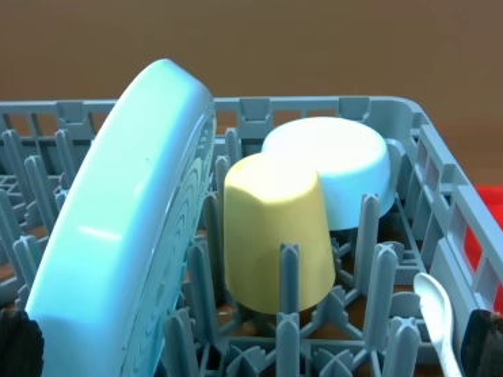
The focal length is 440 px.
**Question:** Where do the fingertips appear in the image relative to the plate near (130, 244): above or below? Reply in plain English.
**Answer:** In the image, the fingertips are below the plate near (130, 244).

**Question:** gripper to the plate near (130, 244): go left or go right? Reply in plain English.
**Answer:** Should be left.

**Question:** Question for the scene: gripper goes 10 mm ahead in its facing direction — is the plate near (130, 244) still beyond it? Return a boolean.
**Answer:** true

